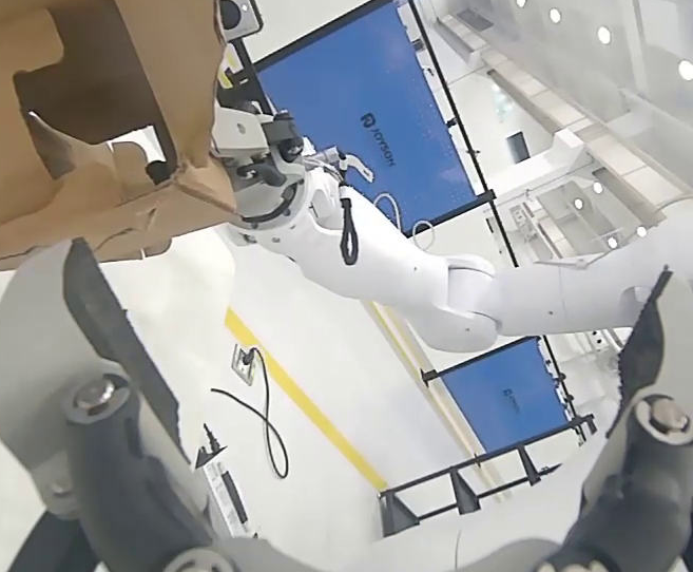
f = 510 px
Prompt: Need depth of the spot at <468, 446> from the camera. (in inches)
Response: 175.1 in

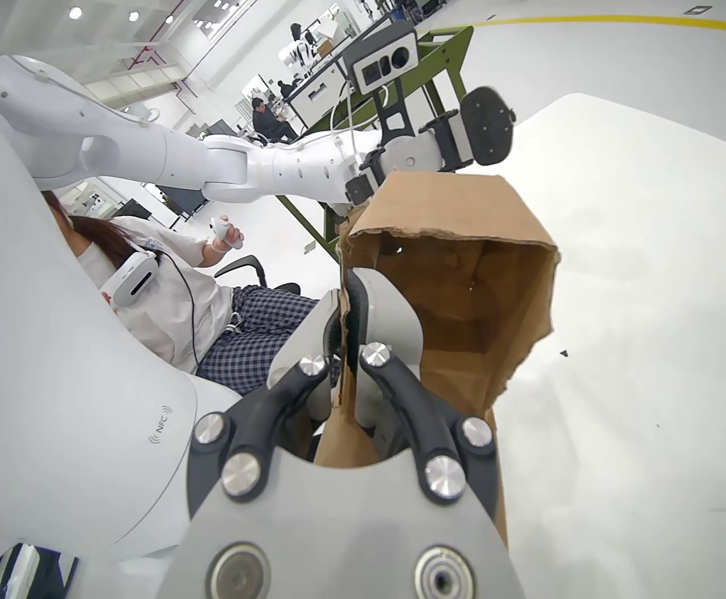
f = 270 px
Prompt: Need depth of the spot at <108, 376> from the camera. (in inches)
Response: 9.4 in

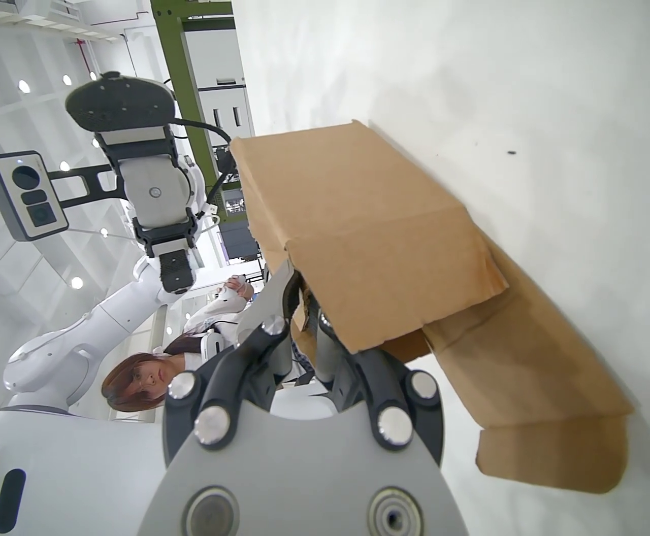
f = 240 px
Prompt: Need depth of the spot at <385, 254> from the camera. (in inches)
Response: 3.2 in

